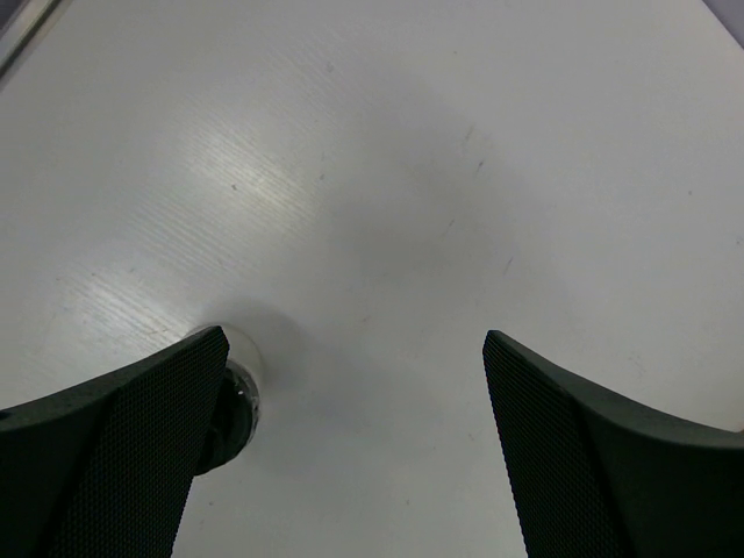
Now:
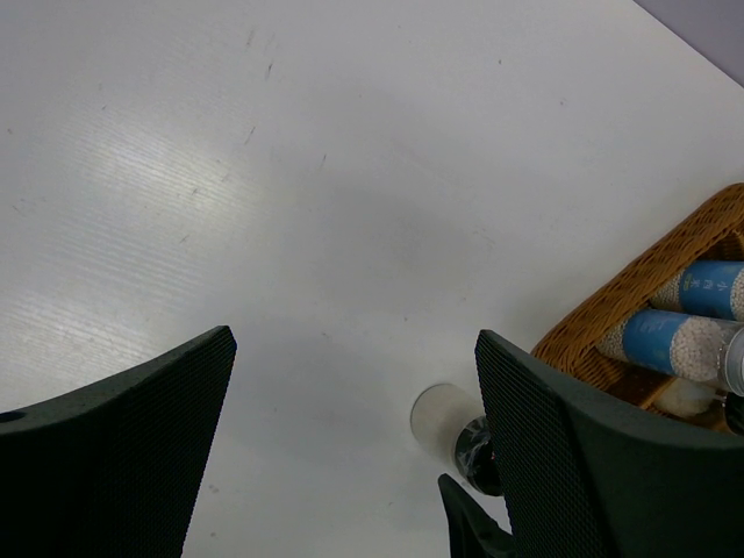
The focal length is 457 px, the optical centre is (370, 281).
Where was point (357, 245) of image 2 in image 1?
hidden
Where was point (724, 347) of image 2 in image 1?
out of view
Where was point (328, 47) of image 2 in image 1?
[542, 149]
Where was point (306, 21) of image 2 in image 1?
[527, 121]
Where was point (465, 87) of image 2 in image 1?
[657, 211]
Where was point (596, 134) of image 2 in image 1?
out of view
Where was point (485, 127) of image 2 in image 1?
[666, 253]
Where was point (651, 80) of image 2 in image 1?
out of view
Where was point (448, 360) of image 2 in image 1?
hidden
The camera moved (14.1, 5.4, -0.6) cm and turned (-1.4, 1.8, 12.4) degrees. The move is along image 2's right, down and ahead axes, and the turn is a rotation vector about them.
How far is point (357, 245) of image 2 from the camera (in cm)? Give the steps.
Match in image 1: hidden, so can't triangulate
Estimated depth ≈ 40.7 cm
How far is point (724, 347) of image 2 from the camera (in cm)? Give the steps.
Match in image 1: out of view, so can't triangulate
Estimated depth ≈ 35.8 cm
